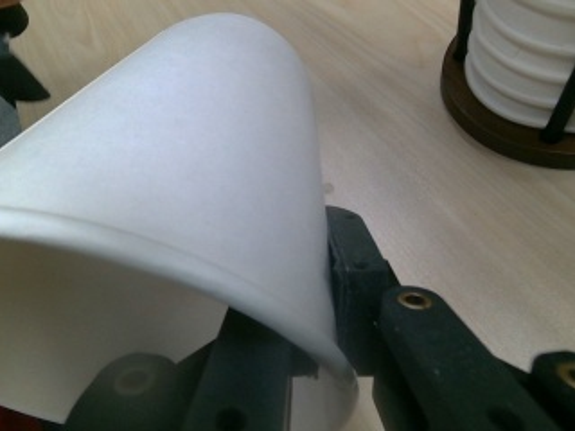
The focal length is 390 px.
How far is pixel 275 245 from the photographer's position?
0.233 feet

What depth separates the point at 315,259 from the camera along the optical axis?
0.268ft

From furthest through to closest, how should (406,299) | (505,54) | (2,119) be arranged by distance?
1. (2,119)
2. (505,54)
3. (406,299)

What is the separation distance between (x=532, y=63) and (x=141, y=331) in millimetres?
178

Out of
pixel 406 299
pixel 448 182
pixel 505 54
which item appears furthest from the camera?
pixel 448 182

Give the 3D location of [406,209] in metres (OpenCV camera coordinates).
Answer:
(0.055, -0.003, 0.182)

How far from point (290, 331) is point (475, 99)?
171 millimetres

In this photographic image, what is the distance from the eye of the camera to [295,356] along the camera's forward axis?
69 millimetres

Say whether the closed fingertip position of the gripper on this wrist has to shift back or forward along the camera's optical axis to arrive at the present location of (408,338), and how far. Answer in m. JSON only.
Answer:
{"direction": "back", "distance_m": 0.051}

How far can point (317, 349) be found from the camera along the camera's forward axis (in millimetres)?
68

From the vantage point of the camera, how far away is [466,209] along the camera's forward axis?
0.576 feet

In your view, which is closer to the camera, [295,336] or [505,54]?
[295,336]

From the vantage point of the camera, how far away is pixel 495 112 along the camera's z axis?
182mm

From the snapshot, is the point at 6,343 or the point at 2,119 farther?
the point at 2,119

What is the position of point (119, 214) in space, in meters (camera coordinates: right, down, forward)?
(-0.024, 0.000, 0.055)

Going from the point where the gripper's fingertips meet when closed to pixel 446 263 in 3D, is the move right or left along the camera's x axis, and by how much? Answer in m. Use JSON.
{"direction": "right", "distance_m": 0.060}

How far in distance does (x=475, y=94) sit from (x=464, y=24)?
33mm

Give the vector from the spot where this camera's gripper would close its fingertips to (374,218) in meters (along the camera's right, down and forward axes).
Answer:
(0.034, -0.005, 0.070)

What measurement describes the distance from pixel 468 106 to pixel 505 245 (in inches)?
2.73

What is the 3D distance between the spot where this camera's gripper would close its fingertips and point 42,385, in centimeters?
9.1

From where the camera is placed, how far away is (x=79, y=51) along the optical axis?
0.31 meters

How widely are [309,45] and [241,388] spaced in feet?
0.79

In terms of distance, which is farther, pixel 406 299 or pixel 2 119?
pixel 2 119

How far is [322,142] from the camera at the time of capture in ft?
0.69

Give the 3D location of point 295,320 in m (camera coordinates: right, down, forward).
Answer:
(0.001, 0.017, 0.065)

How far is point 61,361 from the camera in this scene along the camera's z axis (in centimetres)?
12.0
